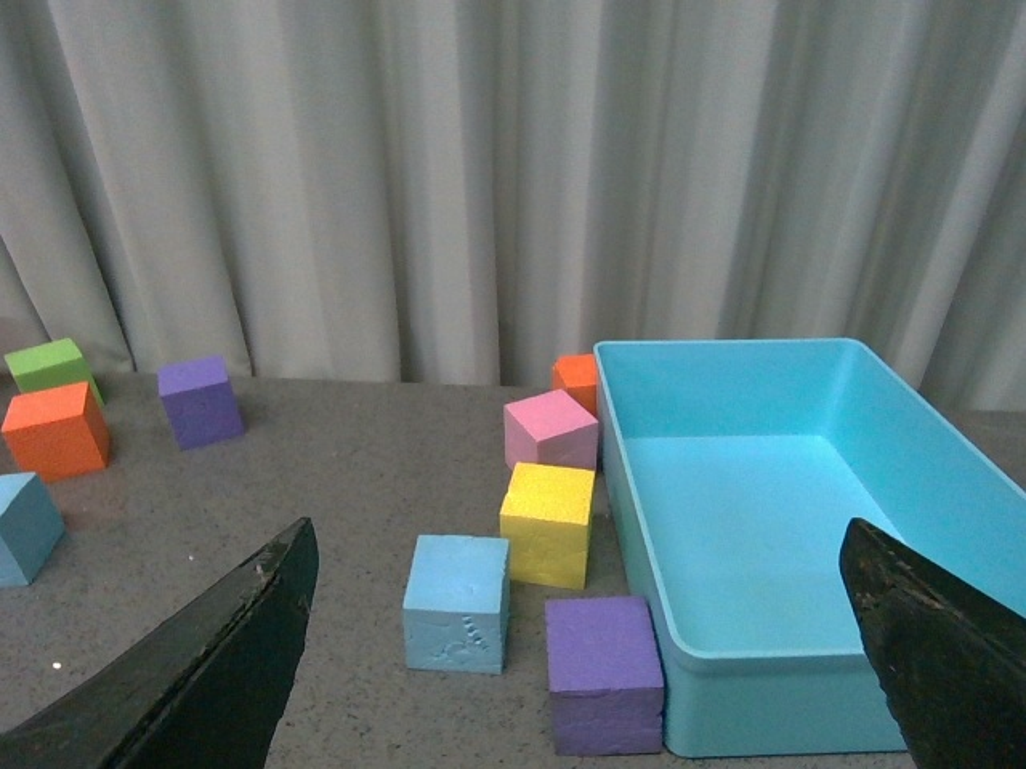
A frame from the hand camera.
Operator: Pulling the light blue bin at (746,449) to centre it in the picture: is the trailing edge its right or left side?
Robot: Right
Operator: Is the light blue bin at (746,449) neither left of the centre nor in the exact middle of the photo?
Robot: Yes
